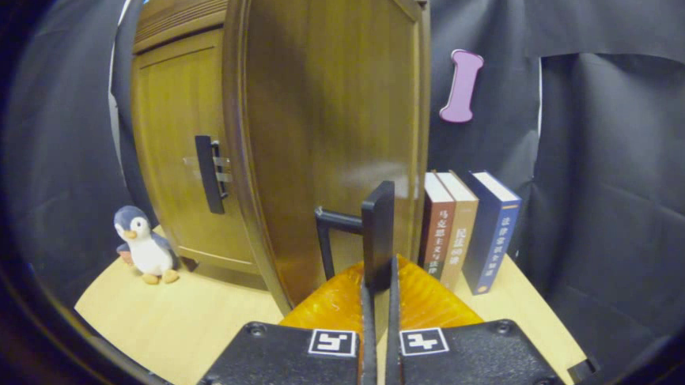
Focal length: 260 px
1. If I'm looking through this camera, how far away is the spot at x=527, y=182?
Approx. 36.0 in.
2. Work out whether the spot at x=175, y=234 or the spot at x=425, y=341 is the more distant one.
The spot at x=175, y=234.
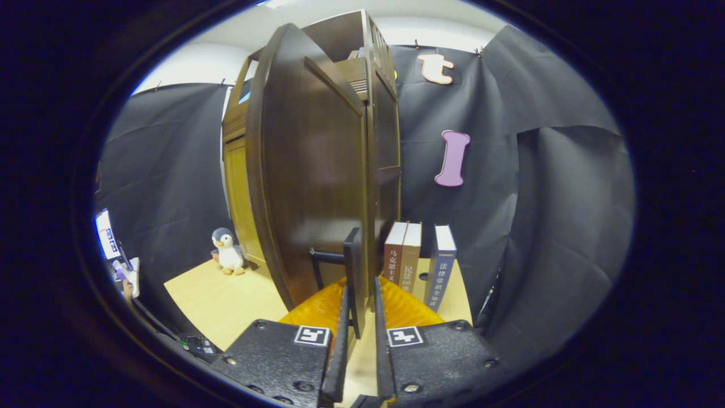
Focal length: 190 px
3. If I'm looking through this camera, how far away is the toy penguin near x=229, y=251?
Approx. 23.8 in.
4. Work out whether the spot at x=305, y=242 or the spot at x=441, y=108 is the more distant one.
The spot at x=441, y=108.
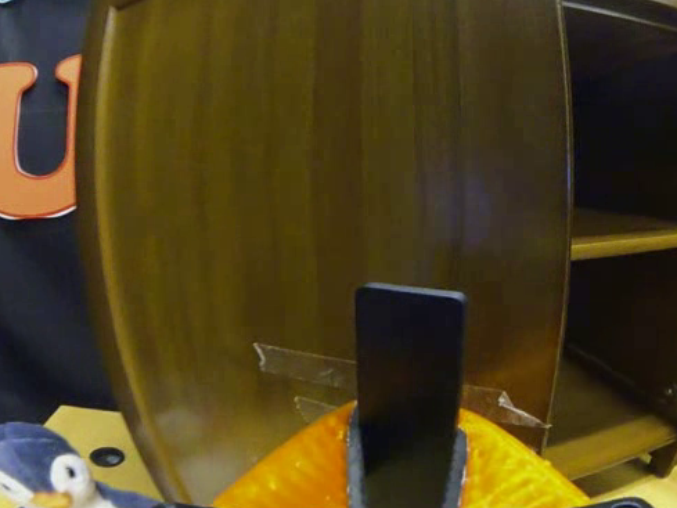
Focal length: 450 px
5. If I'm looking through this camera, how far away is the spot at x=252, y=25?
Approx. 6.2 in.
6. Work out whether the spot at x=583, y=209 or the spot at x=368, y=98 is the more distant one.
The spot at x=583, y=209.
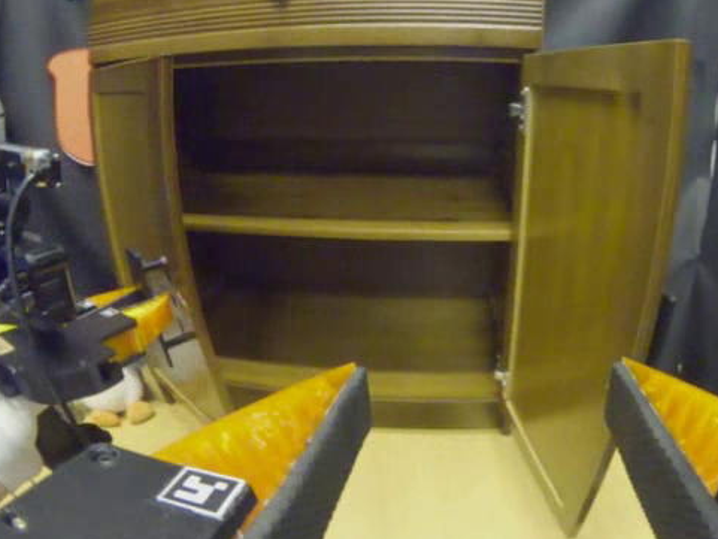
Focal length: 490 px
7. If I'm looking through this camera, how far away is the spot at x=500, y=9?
Approx. 15.9 in.
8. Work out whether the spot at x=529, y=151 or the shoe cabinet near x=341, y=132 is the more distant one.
The shoe cabinet near x=341, y=132.
